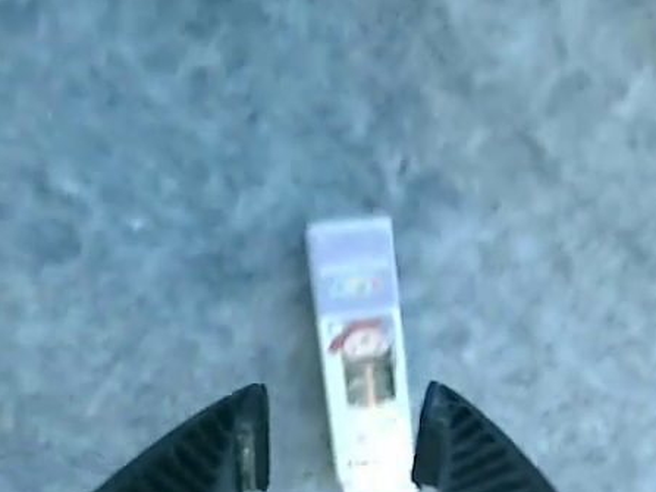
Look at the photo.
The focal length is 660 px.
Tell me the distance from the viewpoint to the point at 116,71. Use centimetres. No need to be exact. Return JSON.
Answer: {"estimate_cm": 15}
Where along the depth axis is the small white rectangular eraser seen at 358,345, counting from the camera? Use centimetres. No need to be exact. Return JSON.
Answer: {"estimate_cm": 16}
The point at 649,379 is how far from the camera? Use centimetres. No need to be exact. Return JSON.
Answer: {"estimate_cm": 17}
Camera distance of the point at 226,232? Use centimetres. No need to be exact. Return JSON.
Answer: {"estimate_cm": 16}
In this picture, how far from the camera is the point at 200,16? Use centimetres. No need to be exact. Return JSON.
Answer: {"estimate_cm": 15}
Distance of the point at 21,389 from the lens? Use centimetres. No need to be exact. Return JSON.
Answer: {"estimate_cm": 16}
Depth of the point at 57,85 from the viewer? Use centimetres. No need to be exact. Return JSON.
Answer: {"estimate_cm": 15}
